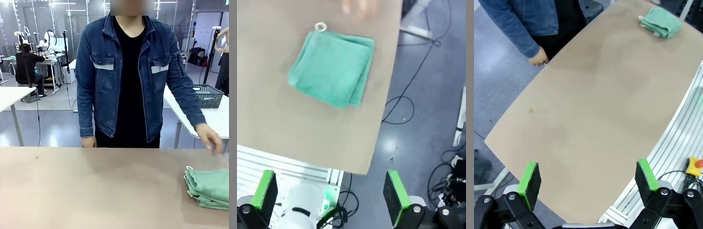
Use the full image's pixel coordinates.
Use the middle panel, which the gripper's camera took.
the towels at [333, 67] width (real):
19 cm.
